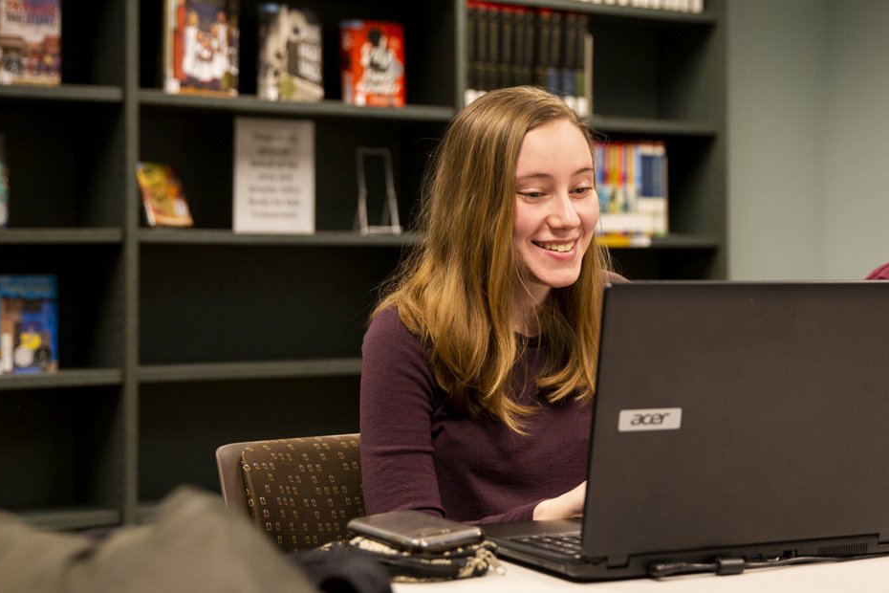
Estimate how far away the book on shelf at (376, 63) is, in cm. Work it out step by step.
Edges: (372, 20), (372, 107)
Real span parallel to the image plane ≈ 22.7 cm
Apparent span = 107 - 20 = 87 px
Focal length ≈ 1270 px
Depth = focal length × real span / apparent span = 1270 × 22.7 / 87 = 331.4 cm
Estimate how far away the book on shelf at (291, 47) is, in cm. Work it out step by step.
Edges: (285, 4), (285, 101)
Real span parallel to the image plane ≈ 24.6 cm
Apparent span = 101 - 4 = 97 px
Depth = focal length × real span / apparent span = 1270 × 24.6 / 97 = 322.1 cm
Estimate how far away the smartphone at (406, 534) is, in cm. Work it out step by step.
Edges: (348, 531), (482, 532)
Real span parallel to the image plane ≈ 12.5 cm
Apparent span = √((482 - 348)² + (532 - 531)²) = 134 px
Depth = focal length × real span / apparent span = 1270 × 12.5 / 134 = 118.5 cm
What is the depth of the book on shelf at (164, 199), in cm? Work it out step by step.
Edges: (156, 163), (171, 227)
Real span parallel to the image plane ≈ 16.3 cm
Apparent span = √((171 - 156)² + (227 - 163)²) = 66 px
Depth = focal length × real span / apparent span = 1270 × 16.3 / 66 = 313.7 cm
